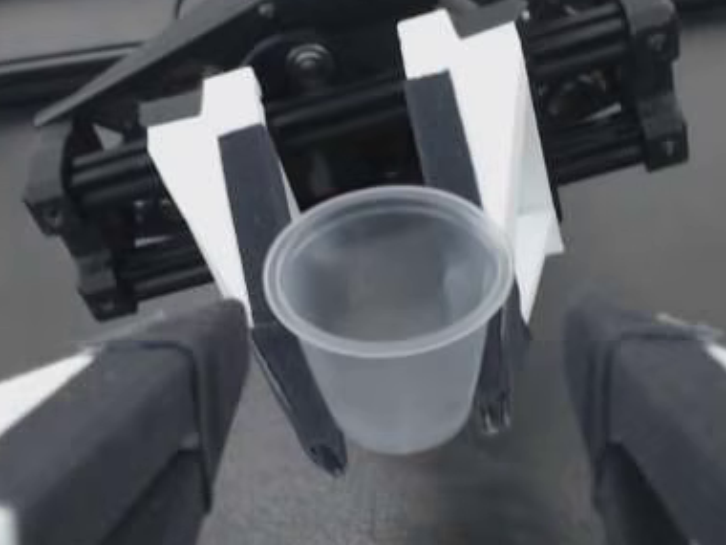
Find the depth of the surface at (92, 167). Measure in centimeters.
Maybe 29.1 cm.
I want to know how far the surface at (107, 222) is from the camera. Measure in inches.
About 11.7 in from the camera.
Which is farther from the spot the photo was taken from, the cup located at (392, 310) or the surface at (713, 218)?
That would be the surface at (713, 218).
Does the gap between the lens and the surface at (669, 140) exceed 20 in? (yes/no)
no
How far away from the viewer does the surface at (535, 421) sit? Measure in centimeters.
That's 41.9 cm.
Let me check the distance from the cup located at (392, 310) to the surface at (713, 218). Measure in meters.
My estimate is 0.310 m.
